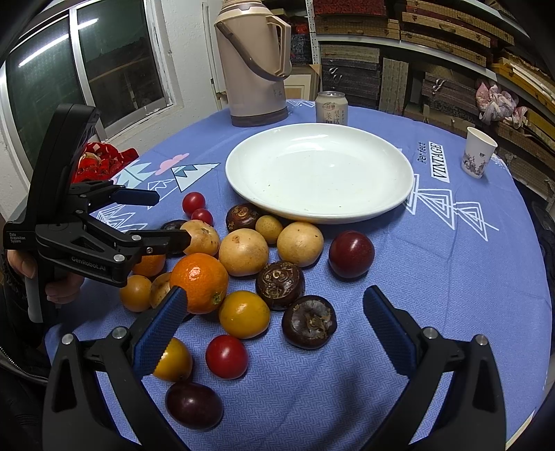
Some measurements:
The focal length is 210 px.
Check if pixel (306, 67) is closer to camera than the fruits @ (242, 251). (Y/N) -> N
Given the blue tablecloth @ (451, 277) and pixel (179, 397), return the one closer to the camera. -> Pixel (179, 397)
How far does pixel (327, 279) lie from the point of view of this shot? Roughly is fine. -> 7 inches
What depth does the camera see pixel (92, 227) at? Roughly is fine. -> 4 inches
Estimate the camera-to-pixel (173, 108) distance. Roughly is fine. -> 47 inches
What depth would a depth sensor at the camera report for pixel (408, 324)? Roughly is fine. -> 3 inches
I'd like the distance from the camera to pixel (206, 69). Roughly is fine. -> 46 inches
